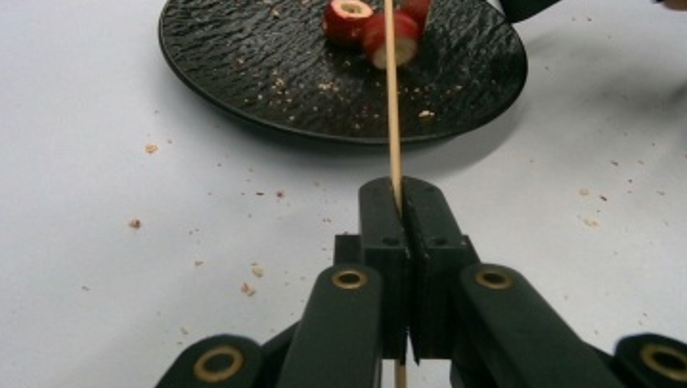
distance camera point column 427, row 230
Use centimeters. approx. 8.1 centimeters
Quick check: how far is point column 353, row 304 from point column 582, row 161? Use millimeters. approx. 198 millimeters
